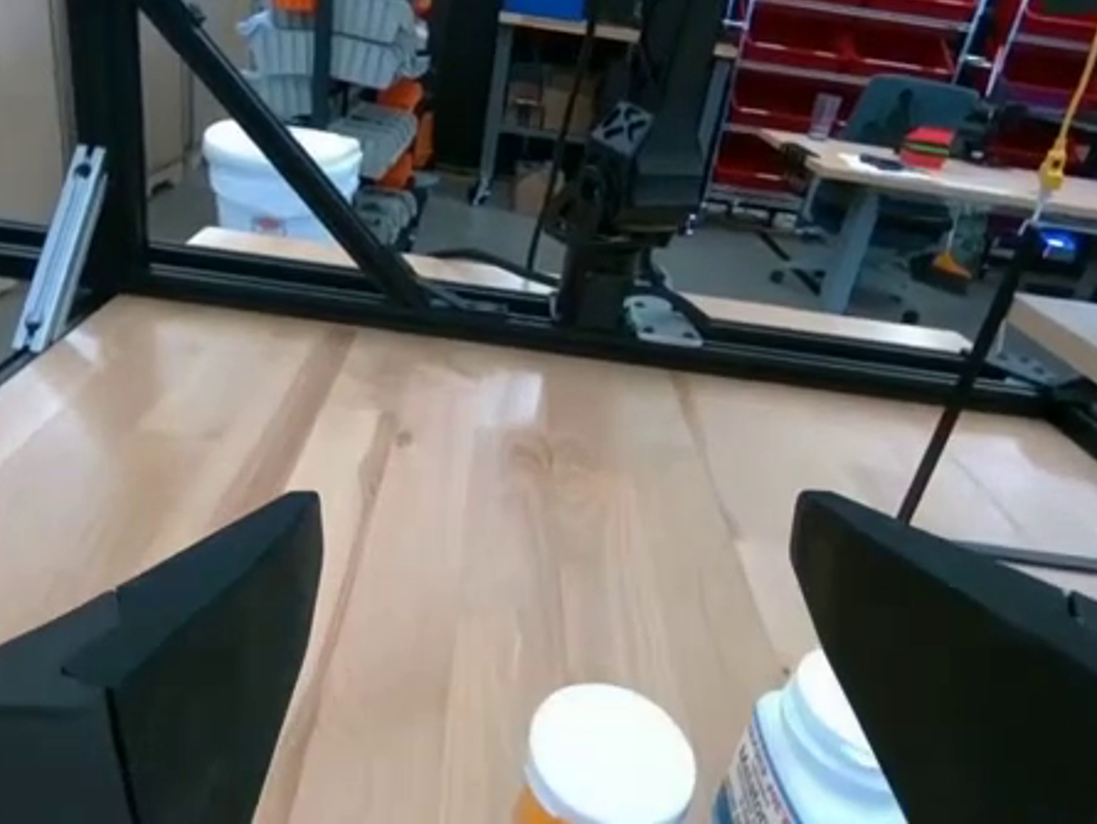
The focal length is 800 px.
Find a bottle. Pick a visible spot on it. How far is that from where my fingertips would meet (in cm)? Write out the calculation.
Where the fingertips would meet: at (556, 517), depth ≈ 10.9 cm
Bottle: at (610, 766), depth ≈ 20.5 cm
Forward = object depth - fingertip depth = 20.5 - 10.9 = 9.6 cm
Right of the fingertips ≈ 2.3 cm
Down from the fingertips ≈ 8.1 cm
Distance = √(forward² + right² + down²) = √(9.6² + 2.3² + 8.1²) = 12.8 cm
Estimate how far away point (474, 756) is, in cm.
27.9
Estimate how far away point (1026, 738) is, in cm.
6.6
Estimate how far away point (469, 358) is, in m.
0.572
